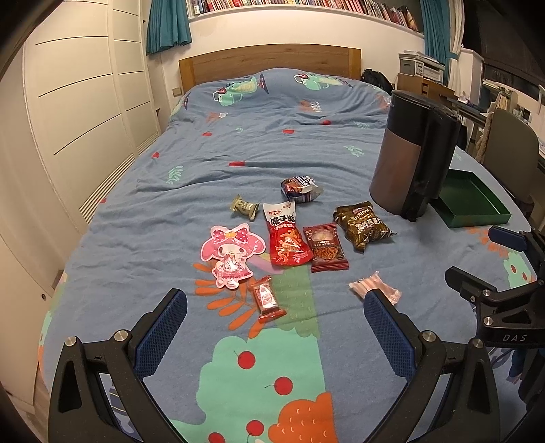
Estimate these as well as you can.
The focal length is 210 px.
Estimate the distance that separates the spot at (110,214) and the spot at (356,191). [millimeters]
Close to 629 millimeters.
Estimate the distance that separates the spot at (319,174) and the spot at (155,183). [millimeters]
Close to 442 millimeters.
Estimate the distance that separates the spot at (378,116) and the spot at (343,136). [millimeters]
Close to 505 millimeters.
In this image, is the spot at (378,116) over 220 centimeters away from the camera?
no
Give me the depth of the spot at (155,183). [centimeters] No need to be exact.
Around 51 centimeters.
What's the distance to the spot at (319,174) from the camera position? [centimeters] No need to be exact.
I'd estimate 47 centimeters.
